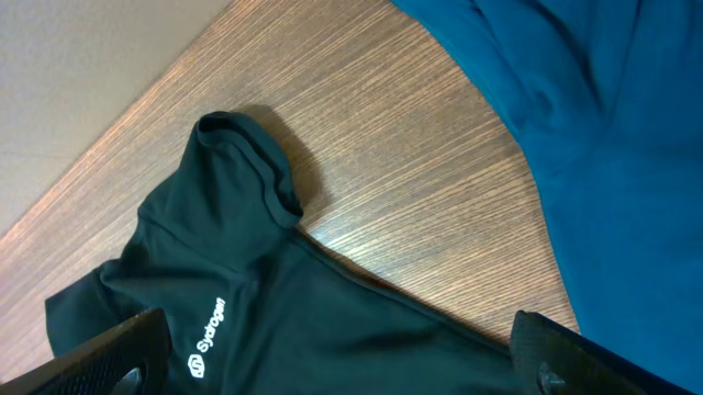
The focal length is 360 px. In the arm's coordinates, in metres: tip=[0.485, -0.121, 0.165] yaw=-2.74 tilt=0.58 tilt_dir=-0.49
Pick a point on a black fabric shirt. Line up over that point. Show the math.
Black fabric shirt: pixel (287, 327)
Where the gripper would land: (440, 247)
Error right in the picture ≈ -0.132 m
Error up in the picture ≈ -0.078 m
Picture right, in the arm's axes = (cos(yaw), sin(yaw)) = (cos(-2.74), sin(-2.74)) = (-0.920, -0.391)
Picture up, in the arm's axes = (-sin(yaw), cos(yaw)) = (0.391, -0.920)
Move = error right × picture right + error up × picture up = -0.132 × (-0.920, -0.391) + (-0.078) × (0.391, -0.920) = (0.091, 0.123) m
Goal = tip + move = (0.485, -0.121) + (0.091, 0.123) = (0.576, 0.002) m
Distance to move = √(0.091² + 0.123²) = 0.153 m
Lined up already (within 0.02 m)? 0.153 ≥ 0.02, so no
